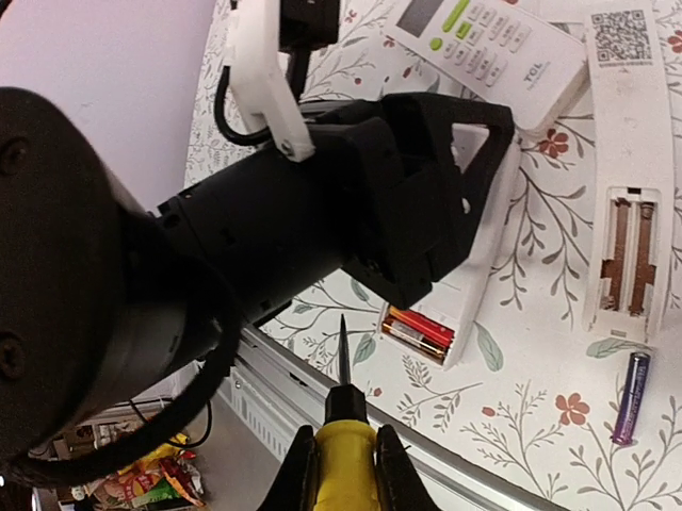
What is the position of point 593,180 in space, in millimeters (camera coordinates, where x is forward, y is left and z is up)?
(140, -116, 34)

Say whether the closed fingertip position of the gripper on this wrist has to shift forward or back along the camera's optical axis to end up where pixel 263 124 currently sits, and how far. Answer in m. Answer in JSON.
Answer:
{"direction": "forward", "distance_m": 0.035}

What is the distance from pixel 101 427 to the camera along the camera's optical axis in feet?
2.392

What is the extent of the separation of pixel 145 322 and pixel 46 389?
0.071ft

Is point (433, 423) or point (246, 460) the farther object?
point (246, 460)

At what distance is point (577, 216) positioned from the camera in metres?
0.147

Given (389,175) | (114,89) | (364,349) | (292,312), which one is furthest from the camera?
(114,89)

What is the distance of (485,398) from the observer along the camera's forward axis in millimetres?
183

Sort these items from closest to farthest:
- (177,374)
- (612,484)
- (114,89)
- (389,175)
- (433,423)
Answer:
(389,175)
(612,484)
(433,423)
(114,89)
(177,374)

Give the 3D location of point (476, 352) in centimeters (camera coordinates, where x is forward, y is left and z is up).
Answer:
(18.8, -7.4, -5.5)

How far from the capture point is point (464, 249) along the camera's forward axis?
5.01 inches

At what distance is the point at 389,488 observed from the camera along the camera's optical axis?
60 millimetres

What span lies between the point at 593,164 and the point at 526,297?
0.242 feet

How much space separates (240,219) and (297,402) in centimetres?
26.0

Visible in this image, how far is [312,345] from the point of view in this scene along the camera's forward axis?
30.3 centimetres

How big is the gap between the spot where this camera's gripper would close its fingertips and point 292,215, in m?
0.071

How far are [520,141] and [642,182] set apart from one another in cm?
7.2

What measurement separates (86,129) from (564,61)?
0.675 metres

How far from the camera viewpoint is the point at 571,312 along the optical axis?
0.148 metres

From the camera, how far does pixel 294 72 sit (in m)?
0.121

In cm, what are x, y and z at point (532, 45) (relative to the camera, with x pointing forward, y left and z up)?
(14.2, -9.3, 10.2)

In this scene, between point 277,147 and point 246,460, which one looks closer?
point 277,147

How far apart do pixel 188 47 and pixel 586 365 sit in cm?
76.2

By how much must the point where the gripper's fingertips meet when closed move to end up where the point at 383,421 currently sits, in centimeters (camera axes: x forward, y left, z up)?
(14.7, -2.7, -6.7)

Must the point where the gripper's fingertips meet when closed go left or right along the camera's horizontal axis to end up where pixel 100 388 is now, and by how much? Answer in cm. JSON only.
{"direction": "left", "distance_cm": 3.4}

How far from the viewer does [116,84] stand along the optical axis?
0.520 meters

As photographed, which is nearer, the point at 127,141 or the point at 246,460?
the point at 246,460
